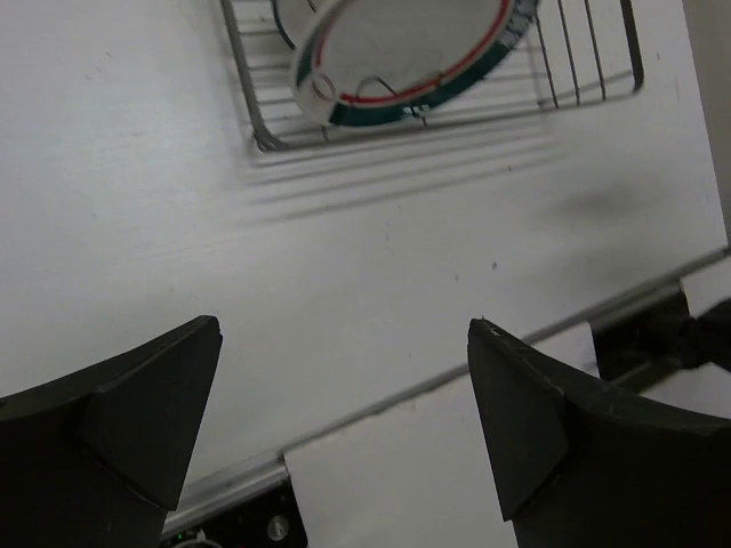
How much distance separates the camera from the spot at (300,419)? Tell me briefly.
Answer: It's 41.9 centimetres away.
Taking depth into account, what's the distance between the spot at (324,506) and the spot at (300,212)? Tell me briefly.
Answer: roughly 27.8 centimetres
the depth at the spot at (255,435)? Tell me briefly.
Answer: 40.2 centimetres, roughly.
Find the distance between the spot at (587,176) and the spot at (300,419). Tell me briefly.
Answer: Best guess: 47.0 centimetres.
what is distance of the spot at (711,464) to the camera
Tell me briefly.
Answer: The depth is 5.0 centimetres.
